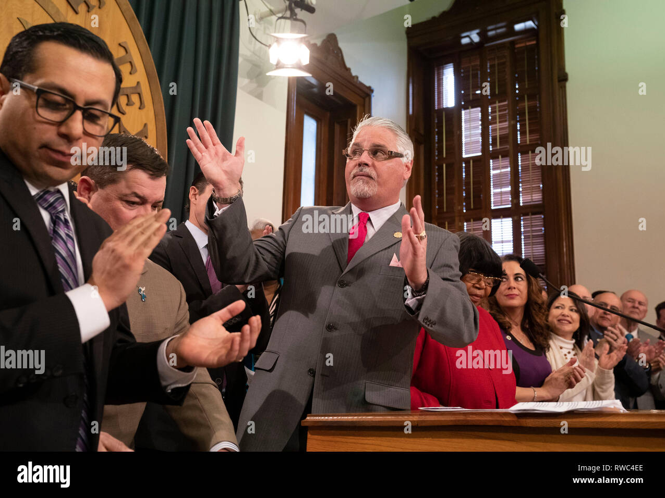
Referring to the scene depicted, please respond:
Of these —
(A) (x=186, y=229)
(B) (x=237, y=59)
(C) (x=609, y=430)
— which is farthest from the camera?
(B) (x=237, y=59)

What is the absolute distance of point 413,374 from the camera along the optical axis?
7.08 ft

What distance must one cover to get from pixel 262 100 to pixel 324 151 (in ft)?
4.01

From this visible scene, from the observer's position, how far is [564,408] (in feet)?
4.46

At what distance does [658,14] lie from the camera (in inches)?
223

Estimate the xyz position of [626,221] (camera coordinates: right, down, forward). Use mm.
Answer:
(2772, -263, 5539)

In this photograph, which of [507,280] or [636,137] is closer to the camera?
[507,280]

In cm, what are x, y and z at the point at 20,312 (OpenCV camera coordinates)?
(-45, 9, 85)

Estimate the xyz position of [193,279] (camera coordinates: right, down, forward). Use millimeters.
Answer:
(-583, 128, 2457)

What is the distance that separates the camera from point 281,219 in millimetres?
4592

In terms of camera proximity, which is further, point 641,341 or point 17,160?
point 641,341

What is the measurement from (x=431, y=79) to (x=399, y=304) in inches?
220

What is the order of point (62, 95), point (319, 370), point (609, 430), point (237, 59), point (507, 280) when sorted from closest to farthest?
1. point (62, 95)
2. point (609, 430)
3. point (319, 370)
4. point (507, 280)
5. point (237, 59)

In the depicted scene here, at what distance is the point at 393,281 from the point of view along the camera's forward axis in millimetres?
1889

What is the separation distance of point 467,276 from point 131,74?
6.00 feet

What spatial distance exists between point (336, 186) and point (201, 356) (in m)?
4.61

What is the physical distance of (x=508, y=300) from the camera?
3.14 meters

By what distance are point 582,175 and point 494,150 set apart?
0.96 meters

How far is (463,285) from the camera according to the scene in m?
1.88

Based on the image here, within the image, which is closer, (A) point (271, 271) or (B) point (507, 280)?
(A) point (271, 271)

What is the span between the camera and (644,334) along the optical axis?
4768mm

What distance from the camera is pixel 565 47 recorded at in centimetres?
608

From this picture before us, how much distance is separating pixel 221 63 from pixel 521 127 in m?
3.70
